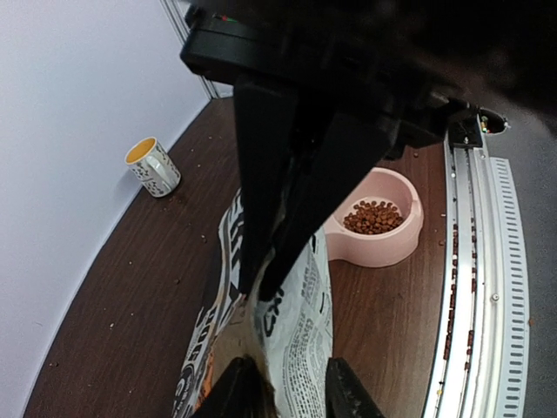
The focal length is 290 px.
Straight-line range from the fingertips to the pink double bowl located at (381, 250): 31.1 cm.
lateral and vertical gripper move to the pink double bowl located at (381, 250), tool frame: Right by 12.4 cm, down by 10.7 cm.
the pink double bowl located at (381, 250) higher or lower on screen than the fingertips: Higher.
